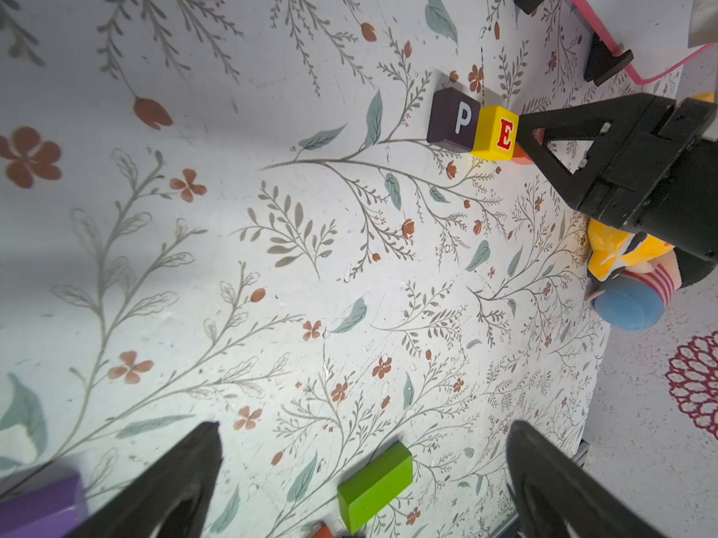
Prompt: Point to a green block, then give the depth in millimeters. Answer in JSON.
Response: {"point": [377, 485], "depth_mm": 218}

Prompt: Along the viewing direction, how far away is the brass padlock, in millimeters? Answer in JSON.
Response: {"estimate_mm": null}

